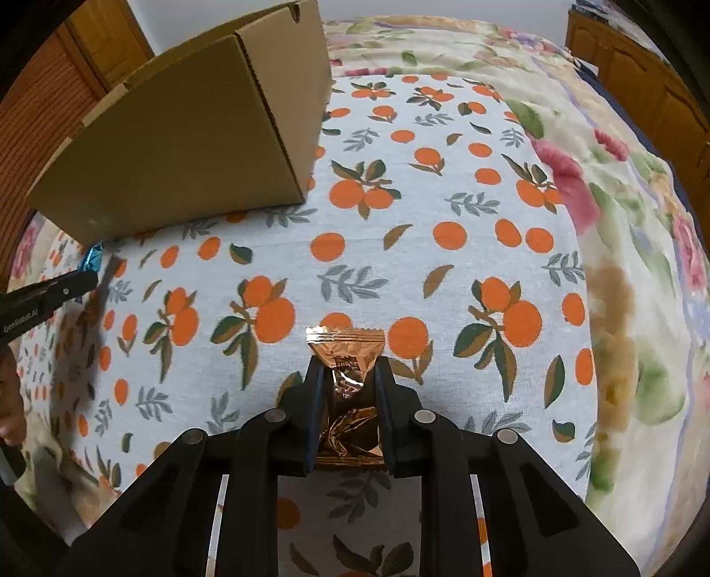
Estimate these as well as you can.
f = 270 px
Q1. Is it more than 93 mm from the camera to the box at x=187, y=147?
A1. Yes.

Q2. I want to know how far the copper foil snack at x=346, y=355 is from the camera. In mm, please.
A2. 110 mm.

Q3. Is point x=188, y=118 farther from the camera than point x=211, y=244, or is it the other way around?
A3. Point x=211, y=244.

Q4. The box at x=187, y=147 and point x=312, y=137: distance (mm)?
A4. 103 mm.

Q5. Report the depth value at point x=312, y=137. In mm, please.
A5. 191 mm.

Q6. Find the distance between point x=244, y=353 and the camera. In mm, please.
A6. 145 mm.

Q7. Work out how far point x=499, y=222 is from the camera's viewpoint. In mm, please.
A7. 155 mm.

